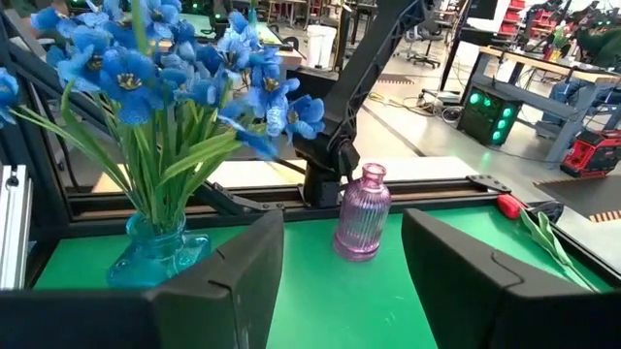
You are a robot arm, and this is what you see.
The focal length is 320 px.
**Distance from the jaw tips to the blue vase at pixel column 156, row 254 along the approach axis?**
~0.12 m

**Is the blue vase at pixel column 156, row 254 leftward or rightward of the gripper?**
Left

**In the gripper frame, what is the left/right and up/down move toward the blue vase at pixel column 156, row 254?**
Left by 0.13 m; down by 0.09 m

